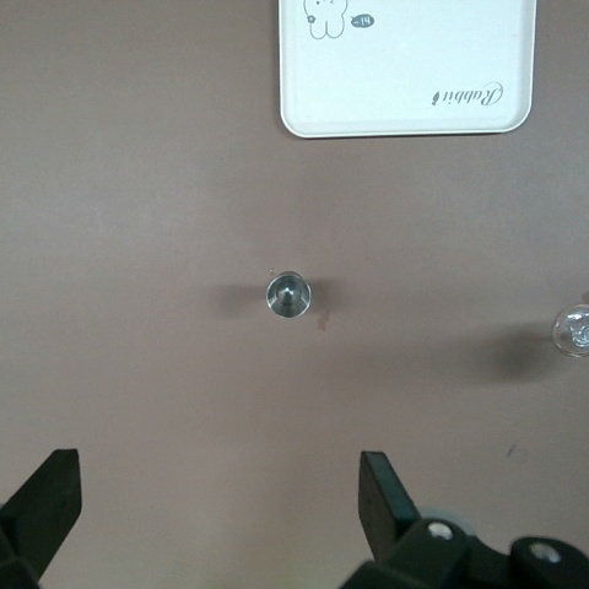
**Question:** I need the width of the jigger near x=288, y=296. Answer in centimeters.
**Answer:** Probably around 5.1 cm.

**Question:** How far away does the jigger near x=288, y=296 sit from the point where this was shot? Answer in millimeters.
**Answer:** Approximately 516 mm.

